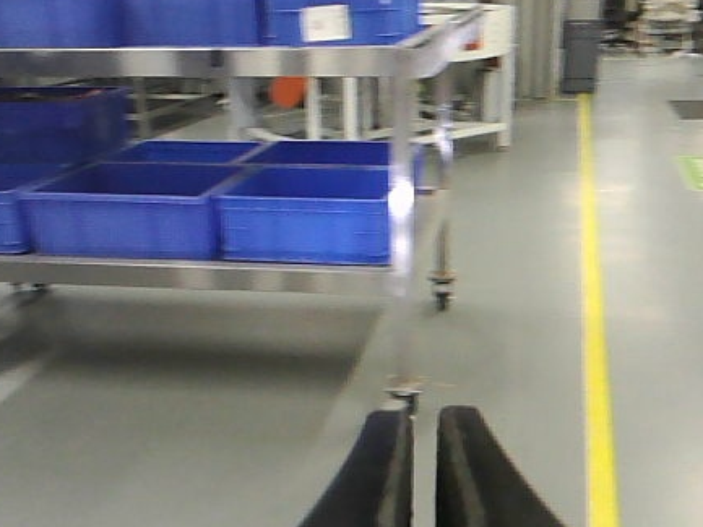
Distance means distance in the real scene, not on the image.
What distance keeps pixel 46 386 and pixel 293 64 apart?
45.29 inches

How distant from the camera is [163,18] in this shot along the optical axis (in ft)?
6.26

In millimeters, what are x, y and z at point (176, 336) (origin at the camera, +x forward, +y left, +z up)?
(2489, 525, -221)

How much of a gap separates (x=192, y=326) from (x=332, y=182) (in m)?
0.73

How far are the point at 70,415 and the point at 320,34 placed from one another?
111.9 centimetres

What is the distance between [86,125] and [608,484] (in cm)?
170.5

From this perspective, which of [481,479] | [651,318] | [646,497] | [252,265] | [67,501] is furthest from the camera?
[651,318]

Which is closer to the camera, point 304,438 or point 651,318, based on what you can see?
point 304,438

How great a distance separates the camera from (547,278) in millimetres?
2766

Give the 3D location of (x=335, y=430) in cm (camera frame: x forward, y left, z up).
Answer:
(192.9, 3.7, -40.0)

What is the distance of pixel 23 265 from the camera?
2.02 m

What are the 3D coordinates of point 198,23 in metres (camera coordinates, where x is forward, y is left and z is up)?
(1.887, 0.345, 0.550)

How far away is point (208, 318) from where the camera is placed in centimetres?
260.7

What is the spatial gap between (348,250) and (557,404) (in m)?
0.65

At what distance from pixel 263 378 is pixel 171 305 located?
2.158 feet

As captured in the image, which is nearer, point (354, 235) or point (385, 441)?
point (385, 441)

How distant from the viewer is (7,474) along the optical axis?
185.0 cm

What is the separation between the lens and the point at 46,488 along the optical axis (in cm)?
178.7

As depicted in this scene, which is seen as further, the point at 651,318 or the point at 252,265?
the point at 651,318

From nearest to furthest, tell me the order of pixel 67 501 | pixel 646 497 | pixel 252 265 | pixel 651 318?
pixel 646 497, pixel 67 501, pixel 252 265, pixel 651 318

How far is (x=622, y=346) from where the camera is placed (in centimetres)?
224.3

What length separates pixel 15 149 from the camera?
2.38 m

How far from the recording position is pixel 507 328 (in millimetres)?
2387
